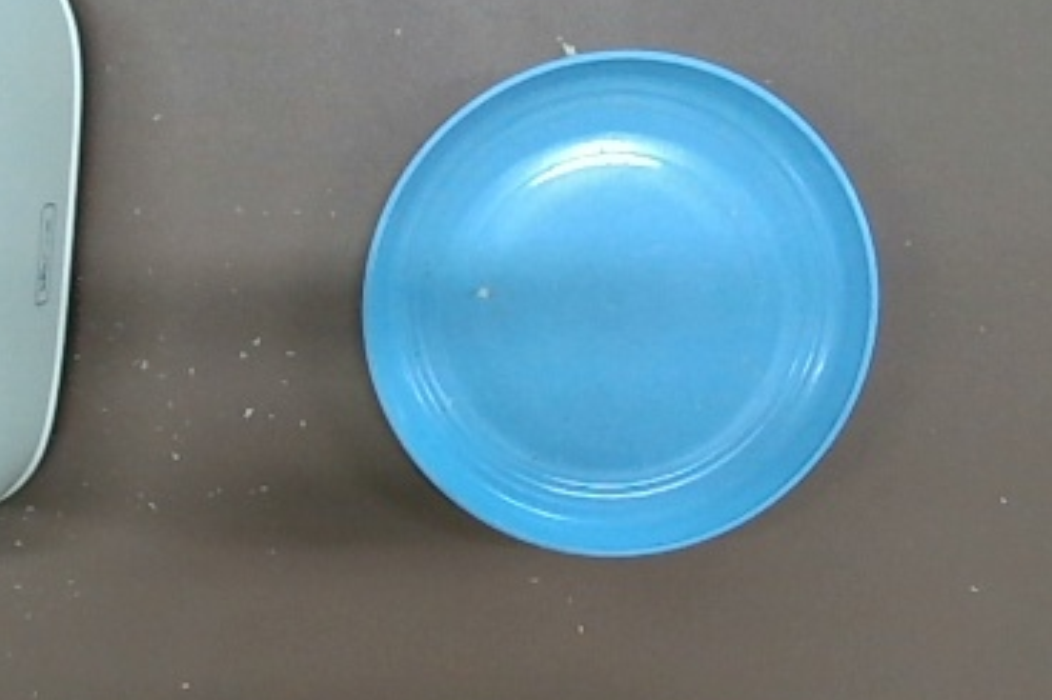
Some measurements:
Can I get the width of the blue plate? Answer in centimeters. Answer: Around 19.8 cm, I'd say.
